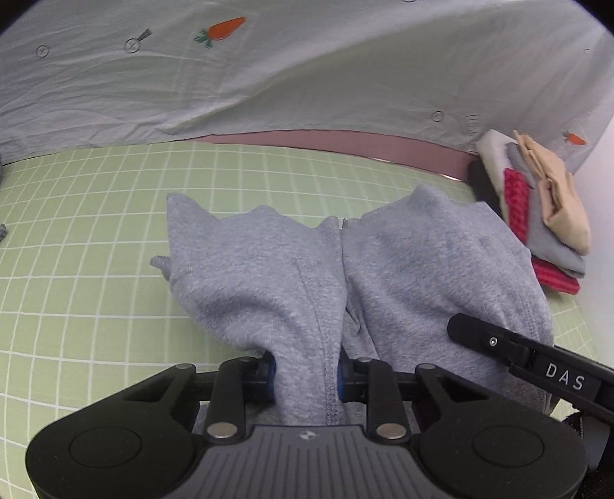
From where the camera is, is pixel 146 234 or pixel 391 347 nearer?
pixel 391 347

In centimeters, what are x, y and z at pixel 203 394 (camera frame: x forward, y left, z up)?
(8.7, 3.4, -3.8)

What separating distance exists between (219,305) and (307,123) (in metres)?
0.41

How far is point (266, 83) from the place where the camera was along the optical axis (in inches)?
13.79

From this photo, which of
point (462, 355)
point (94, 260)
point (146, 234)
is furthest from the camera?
point (146, 234)

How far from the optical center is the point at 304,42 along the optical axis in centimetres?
30.1

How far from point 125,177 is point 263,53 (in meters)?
0.26

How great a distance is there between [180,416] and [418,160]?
23.44 inches

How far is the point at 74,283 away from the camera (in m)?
0.24

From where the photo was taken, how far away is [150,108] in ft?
1.14

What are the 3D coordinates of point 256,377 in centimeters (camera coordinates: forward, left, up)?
(9.4, 1.7, -3.3)

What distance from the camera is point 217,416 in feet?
0.22

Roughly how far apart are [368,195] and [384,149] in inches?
5.64

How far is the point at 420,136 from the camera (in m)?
0.49

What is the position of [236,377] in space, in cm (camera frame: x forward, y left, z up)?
(8.7, 2.2, -3.0)

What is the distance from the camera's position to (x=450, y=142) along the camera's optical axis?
0.51 meters

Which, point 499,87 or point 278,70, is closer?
point 278,70

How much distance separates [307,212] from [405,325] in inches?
9.71

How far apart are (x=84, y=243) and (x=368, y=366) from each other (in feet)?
1.10

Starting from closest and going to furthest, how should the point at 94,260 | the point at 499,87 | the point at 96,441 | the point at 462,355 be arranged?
the point at 96,441 < the point at 462,355 < the point at 94,260 < the point at 499,87

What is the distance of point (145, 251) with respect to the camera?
0.28 meters

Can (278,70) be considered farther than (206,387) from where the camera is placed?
Yes

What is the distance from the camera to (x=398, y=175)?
1.608 feet
